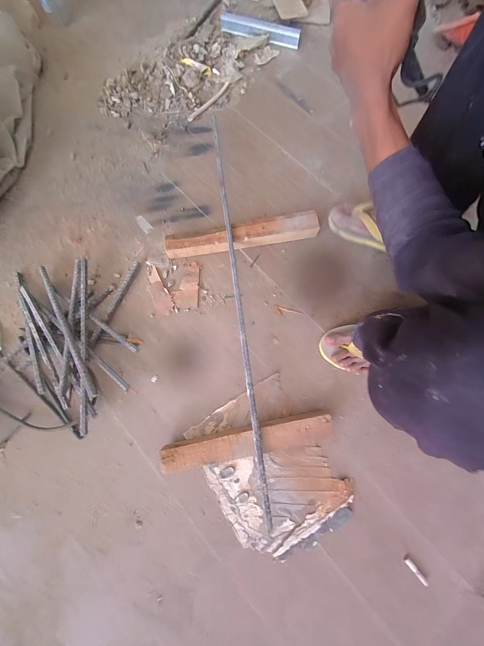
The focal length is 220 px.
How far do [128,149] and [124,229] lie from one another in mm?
248

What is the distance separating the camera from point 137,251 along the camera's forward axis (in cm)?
54.8

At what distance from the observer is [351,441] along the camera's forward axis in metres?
0.443

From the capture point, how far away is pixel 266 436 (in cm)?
40.9

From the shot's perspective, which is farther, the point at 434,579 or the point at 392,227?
the point at 434,579

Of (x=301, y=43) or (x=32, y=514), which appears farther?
(x=301, y=43)

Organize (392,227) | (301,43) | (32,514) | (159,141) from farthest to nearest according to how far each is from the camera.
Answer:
(301,43) > (159,141) > (32,514) > (392,227)

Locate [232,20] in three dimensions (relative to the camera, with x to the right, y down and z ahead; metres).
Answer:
(-0.030, -0.993, 0.724)

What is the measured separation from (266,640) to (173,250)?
75.5cm

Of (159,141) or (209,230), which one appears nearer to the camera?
(209,230)

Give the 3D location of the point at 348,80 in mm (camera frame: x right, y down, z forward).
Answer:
(125, -284, 258)

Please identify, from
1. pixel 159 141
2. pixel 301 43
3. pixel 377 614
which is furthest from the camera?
pixel 301 43

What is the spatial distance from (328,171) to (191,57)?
0.583 meters

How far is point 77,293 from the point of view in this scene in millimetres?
478

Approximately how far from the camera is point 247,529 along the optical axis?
0.408 metres

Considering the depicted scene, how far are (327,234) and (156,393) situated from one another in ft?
1.791

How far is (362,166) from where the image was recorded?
57.7 cm

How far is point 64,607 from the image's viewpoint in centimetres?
39.2

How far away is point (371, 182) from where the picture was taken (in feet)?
0.911

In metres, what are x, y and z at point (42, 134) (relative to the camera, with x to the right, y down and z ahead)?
(-0.571, -0.538, 0.629)

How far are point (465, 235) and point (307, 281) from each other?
316 millimetres

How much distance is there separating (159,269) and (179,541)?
0.551m

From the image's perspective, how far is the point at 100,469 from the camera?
17.24 inches
